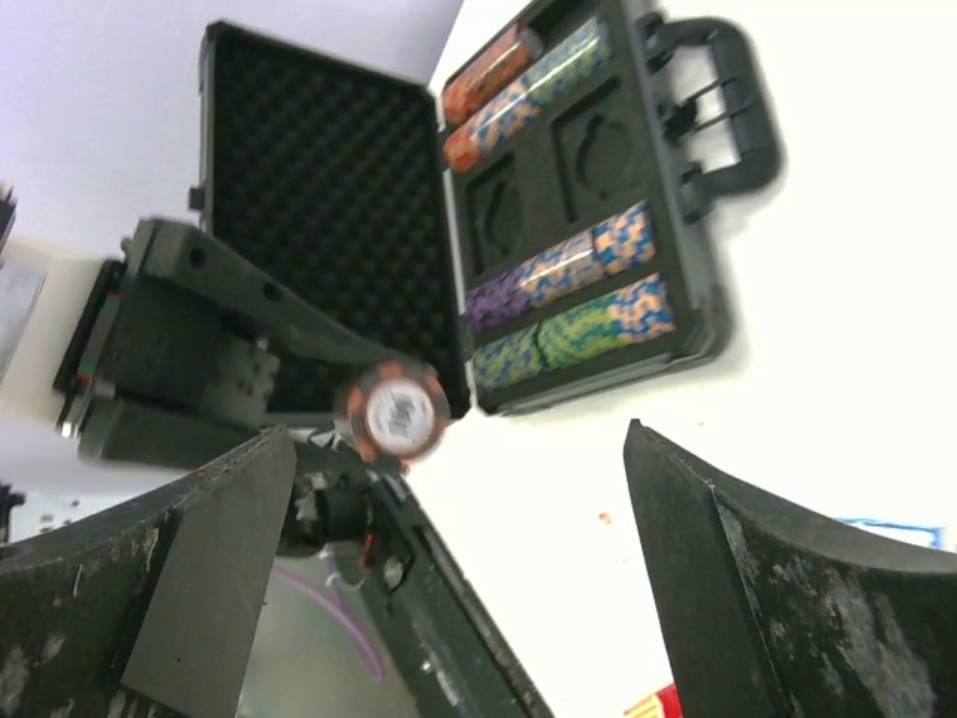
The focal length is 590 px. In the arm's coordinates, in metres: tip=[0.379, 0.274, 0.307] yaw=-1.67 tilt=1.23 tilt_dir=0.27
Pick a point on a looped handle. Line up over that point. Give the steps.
Looped handle: at (745, 115)
Where the gripper would land: (824, 460)
Gap right in the image ≈ -0.011 m
Gap up in the image ≈ 0.222 m
Image right, in the arm's axes = (cos(yaw), sin(yaw)) = (cos(-1.67), sin(-1.67)) = (-0.099, -0.995)
Image up, in the arm's axes = (-sin(yaw), cos(yaw)) = (0.995, -0.099)
Move = gap right · image right + gap up · image up = -0.011 · (-0.099, -0.995) + 0.222 · (0.995, -0.099) = (0.222, -0.011) m
Target = tip + move = (0.379, 0.274) + (0.222, -0.011) = (0.601, 0.263) m
Distance to move = √(0.222² + (-0.011)²) = 0.222 m
Lined up before the move (within 0.02 m)? 0.222 ≥ 0.02, so no
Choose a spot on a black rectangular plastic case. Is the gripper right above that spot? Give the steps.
Black rectangular plastic case: at (326, 183)
Where the gripper would land: (824, 460)
Gap right in the image ≈ -0.312 m
Gap up in the image ≈ 0.245 m
Image right, in the arm's axes = (cos(yaw), sin(yaw)) = (cos(-1.67), sin(-1.67)) = (-0.099, -0.995)
Image up, in the arm's axes = (-sin(yaw), cos(yaw)) = (0.995, -0.099)
Move = gap right · image right + gap up · image up = -0.312 · (-0.099, -0.995) + 0.245 · (0.995, -0.099) = (0.275, 0.286) m
Target = tip + move = (0.379, 0.274) + (0.275, 0.286) = (0.654, 0.560) m
Distance to move = √(0.275² + 0.286²) = 0.397 m
Lined up (within 0.02 m)? 0.397 ≥ 0.02, so no
